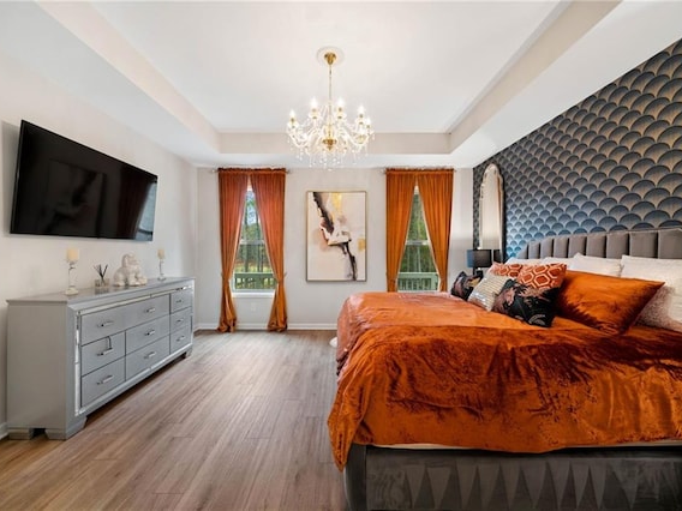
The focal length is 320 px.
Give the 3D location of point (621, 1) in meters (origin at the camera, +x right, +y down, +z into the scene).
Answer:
(1.50, -1.35, 1.69)

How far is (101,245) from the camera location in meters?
3.15

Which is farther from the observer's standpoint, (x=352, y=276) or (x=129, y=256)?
(x=352, y=276)

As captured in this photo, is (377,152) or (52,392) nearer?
(52,392)

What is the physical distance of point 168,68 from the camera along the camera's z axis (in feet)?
9.58

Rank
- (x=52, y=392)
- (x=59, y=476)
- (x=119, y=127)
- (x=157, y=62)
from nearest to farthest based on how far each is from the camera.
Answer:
1. (x=59, y=476)
2. (x=52, y=392)
3. (x=157, y=62)
4. (x=119, y=127)

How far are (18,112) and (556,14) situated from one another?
12.5 ft

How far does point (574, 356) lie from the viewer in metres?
1.44

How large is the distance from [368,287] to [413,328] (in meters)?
3.48

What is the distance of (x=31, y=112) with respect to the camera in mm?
2425

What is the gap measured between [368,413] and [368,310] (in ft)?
3.45

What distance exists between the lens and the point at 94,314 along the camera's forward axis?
7.90ft

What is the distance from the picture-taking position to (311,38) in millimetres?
2474

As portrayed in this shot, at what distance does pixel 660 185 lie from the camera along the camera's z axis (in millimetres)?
2138

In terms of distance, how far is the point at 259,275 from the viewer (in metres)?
5.34

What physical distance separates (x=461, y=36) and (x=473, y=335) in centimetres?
225

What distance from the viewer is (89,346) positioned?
235 centimetres

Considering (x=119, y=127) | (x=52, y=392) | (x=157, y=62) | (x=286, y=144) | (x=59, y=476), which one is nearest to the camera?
(x=59, y=476)

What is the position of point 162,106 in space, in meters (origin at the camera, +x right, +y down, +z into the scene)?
(-1.66, -1.39, 3.04)

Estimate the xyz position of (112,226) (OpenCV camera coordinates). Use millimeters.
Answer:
(-2227, -287, 3188)

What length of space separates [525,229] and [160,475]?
397cm

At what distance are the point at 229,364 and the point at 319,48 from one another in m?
3.23

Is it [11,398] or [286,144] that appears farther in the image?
[286,144]
